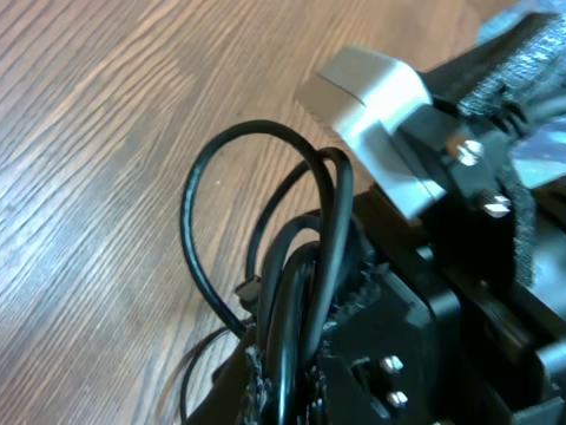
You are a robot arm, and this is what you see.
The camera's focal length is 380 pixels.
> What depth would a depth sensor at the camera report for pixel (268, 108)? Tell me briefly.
About 42.0 cm from the camera.
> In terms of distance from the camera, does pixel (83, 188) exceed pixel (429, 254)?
yes
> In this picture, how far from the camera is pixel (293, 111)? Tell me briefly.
Close to 43.7 cm.
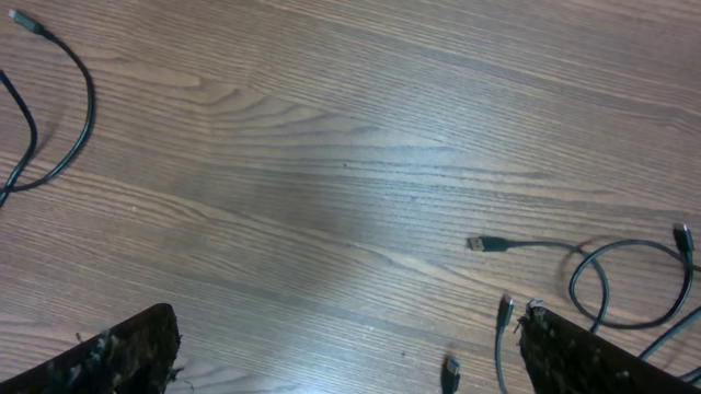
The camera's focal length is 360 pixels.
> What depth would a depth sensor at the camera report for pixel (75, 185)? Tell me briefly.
About 36.0 cm from the camera.
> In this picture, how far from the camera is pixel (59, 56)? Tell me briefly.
Close to 35.5 cm.
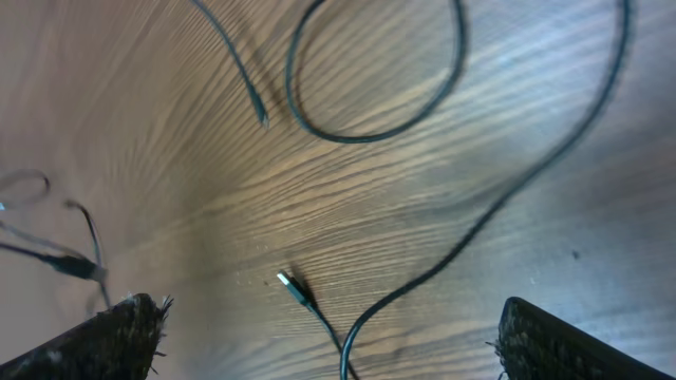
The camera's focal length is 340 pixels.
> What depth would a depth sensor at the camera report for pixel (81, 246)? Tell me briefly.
About 64.2 cm from the camera.
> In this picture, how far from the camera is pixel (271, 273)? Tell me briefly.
Close to 34.7 cm.
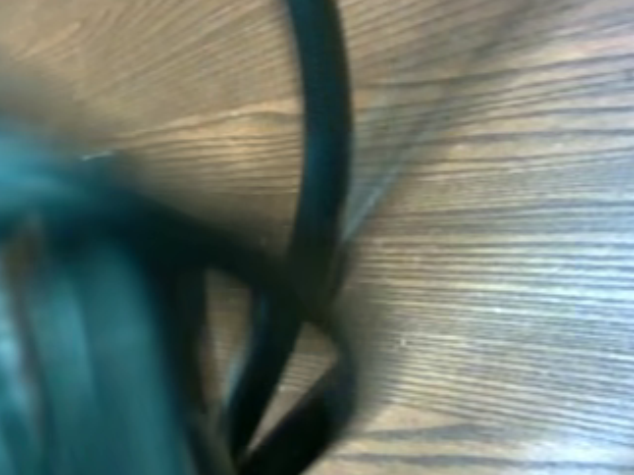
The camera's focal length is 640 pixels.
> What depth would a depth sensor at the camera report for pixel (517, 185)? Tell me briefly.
About 29.0 cm from the camera.
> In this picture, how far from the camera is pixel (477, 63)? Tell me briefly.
Close to 31.5 cm.
